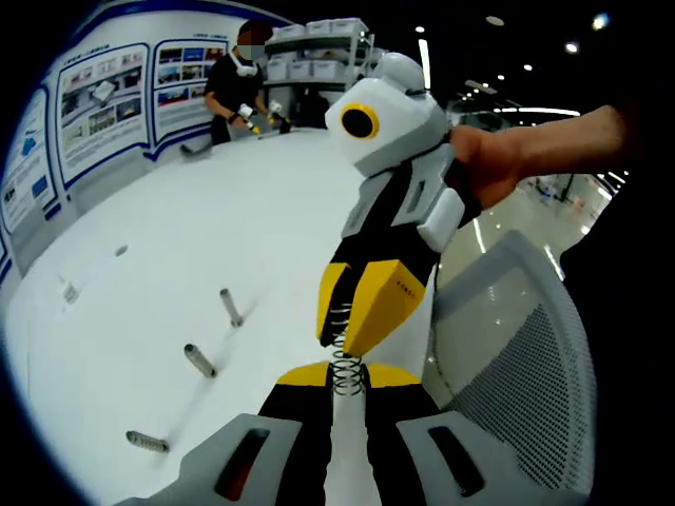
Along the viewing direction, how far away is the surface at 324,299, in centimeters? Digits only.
12.4
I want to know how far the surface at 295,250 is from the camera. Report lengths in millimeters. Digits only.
371
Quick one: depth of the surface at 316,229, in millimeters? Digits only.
426
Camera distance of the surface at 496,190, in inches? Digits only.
6.0
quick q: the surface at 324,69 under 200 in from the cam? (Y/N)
Y.
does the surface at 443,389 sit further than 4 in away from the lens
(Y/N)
Y.
